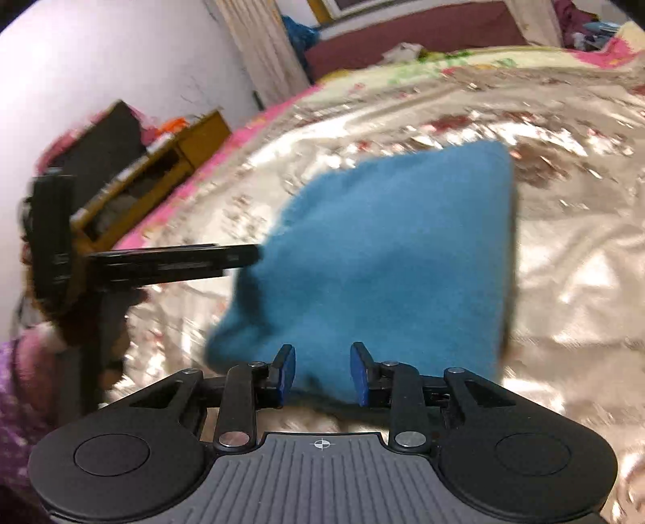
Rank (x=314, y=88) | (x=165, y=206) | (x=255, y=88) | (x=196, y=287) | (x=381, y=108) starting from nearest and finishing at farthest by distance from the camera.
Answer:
(x=196, y=287) → (x=381, y=108) → (x=165, y=206) → (x=314, y=88) → (x=255, y=88)

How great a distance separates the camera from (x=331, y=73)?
187.6 centimetres

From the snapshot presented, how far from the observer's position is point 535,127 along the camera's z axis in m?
0.328

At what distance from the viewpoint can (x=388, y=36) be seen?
1.516 metres

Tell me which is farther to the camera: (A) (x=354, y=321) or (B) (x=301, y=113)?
(B) (x=301, y=113)

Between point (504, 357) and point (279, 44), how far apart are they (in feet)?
8.146

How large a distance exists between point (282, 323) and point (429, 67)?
1.087 metres

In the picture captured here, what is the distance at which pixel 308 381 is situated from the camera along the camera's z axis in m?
0.174

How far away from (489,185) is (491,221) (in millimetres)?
49

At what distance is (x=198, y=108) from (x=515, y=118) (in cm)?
212.7

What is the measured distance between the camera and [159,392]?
70 mm

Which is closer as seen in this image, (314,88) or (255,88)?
(314,88)

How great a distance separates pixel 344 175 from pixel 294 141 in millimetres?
371

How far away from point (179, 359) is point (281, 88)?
7.652 ft

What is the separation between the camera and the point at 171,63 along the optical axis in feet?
4.983

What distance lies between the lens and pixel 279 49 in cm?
180.0

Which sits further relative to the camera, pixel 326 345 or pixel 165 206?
pixel 165 206

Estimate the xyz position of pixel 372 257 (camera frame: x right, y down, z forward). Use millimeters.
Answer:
(33, -14, 202)

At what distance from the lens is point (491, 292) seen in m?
0.148

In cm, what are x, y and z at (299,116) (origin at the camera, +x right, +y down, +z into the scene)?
(-7.9, -51.2, 85.5)

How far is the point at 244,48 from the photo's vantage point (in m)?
1.819

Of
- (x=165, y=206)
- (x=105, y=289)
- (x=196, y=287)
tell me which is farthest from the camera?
(x=165, y=206)

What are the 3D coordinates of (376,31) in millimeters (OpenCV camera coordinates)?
(359, -1705, 1538)
